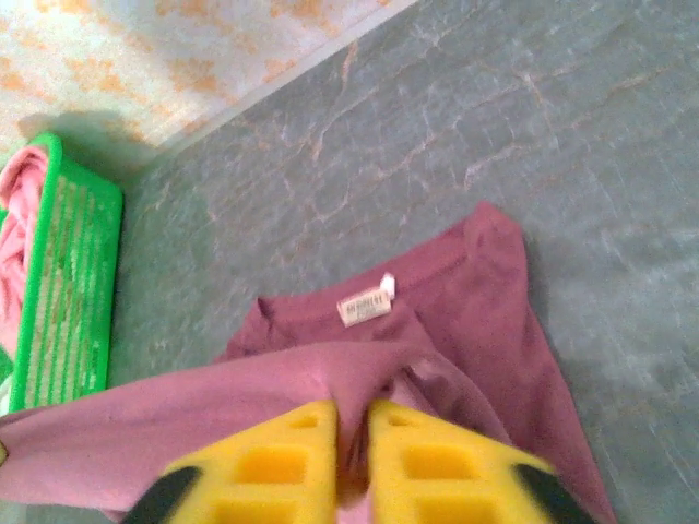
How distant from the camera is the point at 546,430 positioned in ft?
0.662

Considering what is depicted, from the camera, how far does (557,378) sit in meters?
0.206

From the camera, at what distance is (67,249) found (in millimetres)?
456

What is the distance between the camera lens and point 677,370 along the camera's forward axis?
183 mm

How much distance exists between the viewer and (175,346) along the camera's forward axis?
0.412m

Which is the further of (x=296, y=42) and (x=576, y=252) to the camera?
(x=296, y=42)

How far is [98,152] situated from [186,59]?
21.9 cm

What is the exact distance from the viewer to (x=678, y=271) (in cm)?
19.0

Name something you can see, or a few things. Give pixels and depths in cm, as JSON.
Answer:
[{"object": "shirt", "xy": [164, 415], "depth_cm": 14.2}]

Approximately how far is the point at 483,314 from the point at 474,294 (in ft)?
0.045

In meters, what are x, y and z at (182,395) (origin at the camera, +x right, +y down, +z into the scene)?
(-0.057, 0.046, 0.141)

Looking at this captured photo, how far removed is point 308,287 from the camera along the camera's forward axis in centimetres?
32.3

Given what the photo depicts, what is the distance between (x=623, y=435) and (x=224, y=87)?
0.446 metres

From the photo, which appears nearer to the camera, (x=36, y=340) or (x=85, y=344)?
(x=36, y=340)

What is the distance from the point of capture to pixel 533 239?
23.1 cm

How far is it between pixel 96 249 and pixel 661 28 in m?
0.541

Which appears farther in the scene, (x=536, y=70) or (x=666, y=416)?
(x=536, y=70)

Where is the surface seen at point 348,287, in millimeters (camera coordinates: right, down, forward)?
(-4, 20, 298)
